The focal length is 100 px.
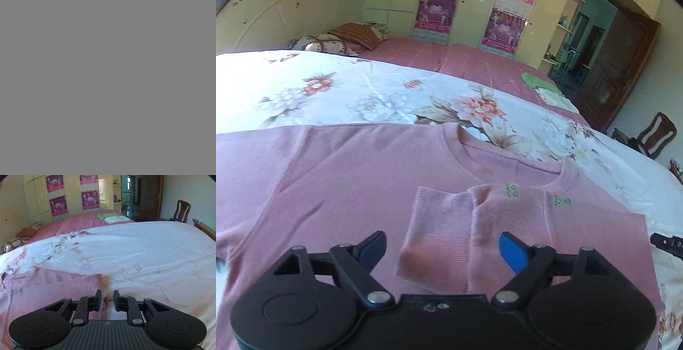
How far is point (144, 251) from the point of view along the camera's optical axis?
255mm

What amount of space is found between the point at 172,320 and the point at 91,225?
1.19 m

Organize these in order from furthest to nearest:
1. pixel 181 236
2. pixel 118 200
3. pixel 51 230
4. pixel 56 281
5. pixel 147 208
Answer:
1. pixel 147 208
2. pixel 118 200
3. pixel 51 230
4. pixel 181 236
5. pixel 56 281

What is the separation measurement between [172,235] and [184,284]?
9.15 inches

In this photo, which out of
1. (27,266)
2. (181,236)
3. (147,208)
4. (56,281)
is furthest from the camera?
(147,208)

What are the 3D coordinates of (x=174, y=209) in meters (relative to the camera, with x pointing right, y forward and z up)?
(1.566, 1.704, 1.383)

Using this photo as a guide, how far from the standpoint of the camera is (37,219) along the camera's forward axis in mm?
1803

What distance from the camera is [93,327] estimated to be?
0.173 ft

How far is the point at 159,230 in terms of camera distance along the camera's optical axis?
0.34 meters

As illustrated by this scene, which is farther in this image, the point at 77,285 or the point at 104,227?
the point at 104,227

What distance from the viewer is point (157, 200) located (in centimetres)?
197.9

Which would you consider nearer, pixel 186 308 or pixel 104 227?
pixel 186 308

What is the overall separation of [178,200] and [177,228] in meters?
2.11

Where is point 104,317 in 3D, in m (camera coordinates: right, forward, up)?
(-0.007, 0.145, -0.078)

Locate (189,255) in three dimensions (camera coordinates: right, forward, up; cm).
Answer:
(25.3, 23.5, 3.8)

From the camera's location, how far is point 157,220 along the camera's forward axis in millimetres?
2301

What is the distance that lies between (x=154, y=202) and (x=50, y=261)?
295.8 centimetres

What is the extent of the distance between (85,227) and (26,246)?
809 millimetres

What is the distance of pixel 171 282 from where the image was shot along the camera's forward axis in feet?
0.59

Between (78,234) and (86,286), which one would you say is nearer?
(86,286)

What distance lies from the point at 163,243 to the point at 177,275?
133 mm

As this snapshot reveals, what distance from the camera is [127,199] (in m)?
3.36

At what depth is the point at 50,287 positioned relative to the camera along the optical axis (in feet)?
0.60
